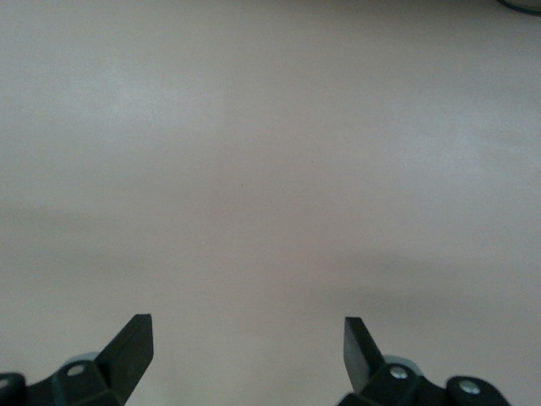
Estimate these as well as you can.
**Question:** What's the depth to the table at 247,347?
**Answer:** approx. 617 mm

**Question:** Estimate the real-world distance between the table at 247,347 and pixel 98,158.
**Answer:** approx. 438 mm

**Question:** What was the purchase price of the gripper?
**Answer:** The photo cannot reveal its price.

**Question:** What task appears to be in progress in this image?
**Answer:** No clear task is evident.

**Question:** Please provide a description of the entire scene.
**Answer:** The view shows a plain, pale surface with soft reflections of light. Two dark gripper fingers with visible fasteners extend from the bottom edge, one on the left and one on the right. A small part of a dark-rimmed object is visible in the upper right corner.

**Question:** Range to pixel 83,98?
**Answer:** approx. 557 mm

